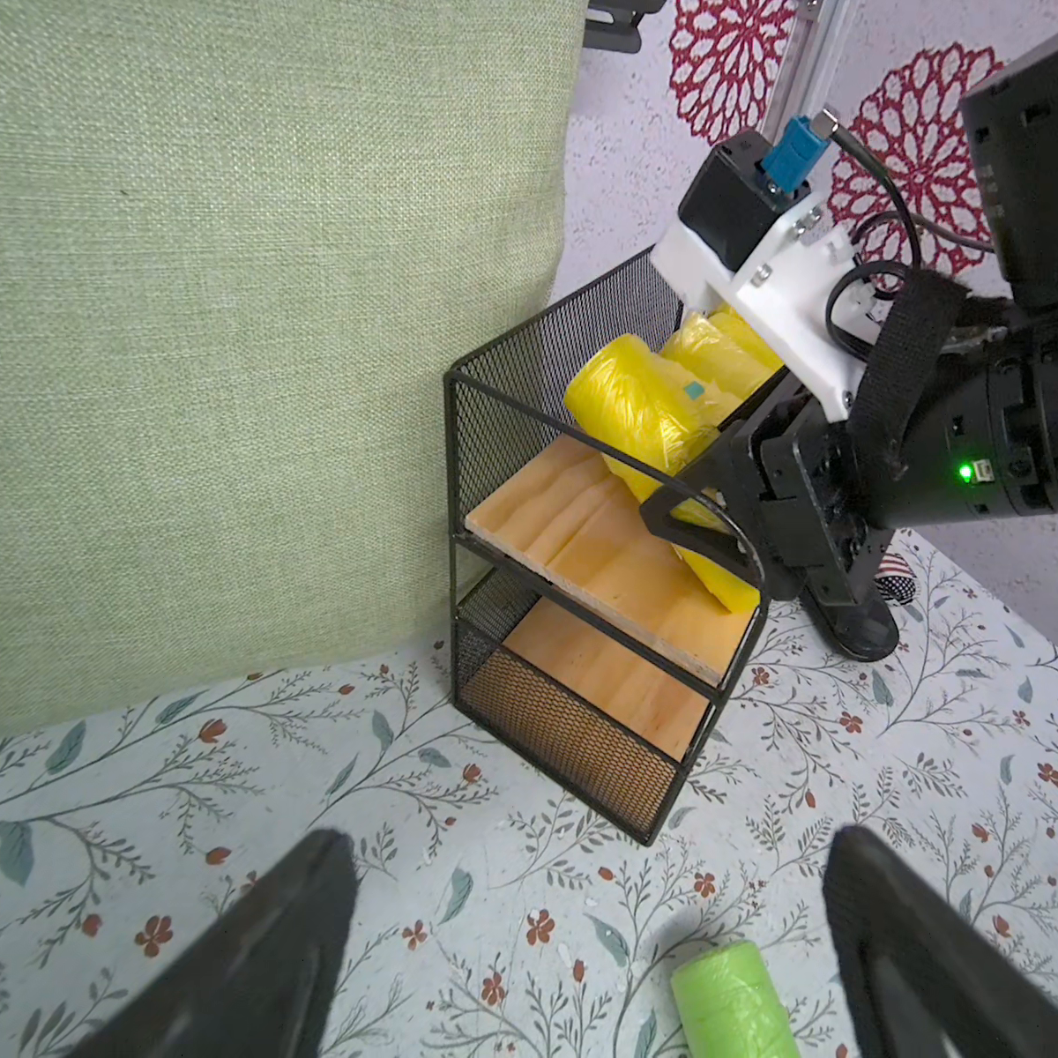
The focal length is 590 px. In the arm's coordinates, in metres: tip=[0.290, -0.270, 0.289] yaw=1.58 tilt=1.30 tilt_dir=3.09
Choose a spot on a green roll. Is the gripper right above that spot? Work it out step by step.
Green roll: pixel (735, 1019)
Going straight down, the gripper lands: below the image
Offset right in the image ~ 0.115 m
Offset up in the image ~ 0.022 m
Image right, in the arm's axes = (cos(yaw), sin(yaw)) = (cos(1.58), sin(1.58)) = (-0.009, 1.000)
Image up, in the arm's axes = (-sin(yaw), cos(yaw)) = (-1.000, -0.009)
Move = offset right * image right + offset up * image up = 0.115 * (-0.009, 1.000) + 0.022 * (-1.000, -0.009) = (-0.023, 0.115) m
Goal = tip + move = (0.290, -0.270) + (-0.023, 0.115) = (0.267, -0.155) m
Distance to move = sqrt((-0.023)**2 + 0.115**2) = 0.117 m
Lined up (within 0.02 m)? 0.117 >= 0.02, so no
